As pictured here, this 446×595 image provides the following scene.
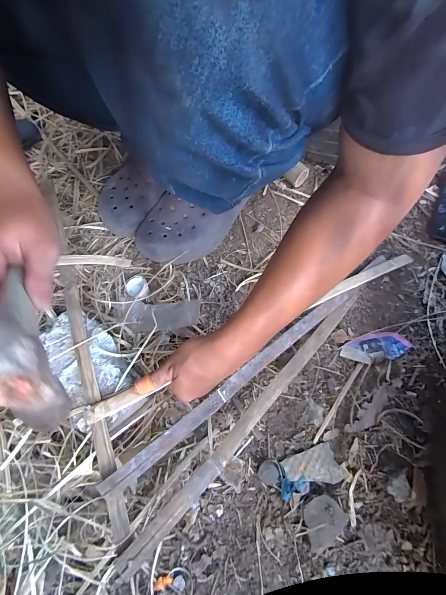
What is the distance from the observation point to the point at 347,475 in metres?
0.37

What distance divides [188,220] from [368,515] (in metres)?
0.47

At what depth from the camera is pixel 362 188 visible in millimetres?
232

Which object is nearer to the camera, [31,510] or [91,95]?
[31,510]

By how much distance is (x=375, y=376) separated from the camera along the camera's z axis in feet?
1.39

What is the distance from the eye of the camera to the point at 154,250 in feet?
1.55

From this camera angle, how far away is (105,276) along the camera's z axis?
1.603 ft

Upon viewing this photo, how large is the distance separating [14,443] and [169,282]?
0.28m

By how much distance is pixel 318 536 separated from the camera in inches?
13.25

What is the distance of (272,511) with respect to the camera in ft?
1.18

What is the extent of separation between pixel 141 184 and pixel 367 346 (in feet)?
1.42

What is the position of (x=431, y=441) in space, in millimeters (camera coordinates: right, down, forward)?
(260, 180, 372)

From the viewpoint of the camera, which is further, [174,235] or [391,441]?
[174,235]

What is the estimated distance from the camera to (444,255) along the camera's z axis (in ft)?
1.65

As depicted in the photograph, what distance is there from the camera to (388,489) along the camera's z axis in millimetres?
357

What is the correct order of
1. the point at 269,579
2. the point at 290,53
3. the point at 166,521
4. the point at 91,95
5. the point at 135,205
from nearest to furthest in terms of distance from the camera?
the point at 290,53, the point at 166,521, the point at 269,579, the point at 91,95, the point at 135,205

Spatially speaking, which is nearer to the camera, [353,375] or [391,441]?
[391,441]

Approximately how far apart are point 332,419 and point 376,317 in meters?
0.17

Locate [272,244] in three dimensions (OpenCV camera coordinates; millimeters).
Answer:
(86, -92, 520)

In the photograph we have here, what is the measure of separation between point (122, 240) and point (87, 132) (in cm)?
25.5

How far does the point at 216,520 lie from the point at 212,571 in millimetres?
48

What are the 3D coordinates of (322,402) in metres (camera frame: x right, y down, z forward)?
(0.136, 0.142, 0.406)

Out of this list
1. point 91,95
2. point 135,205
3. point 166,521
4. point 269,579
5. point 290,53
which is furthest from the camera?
point 135,205
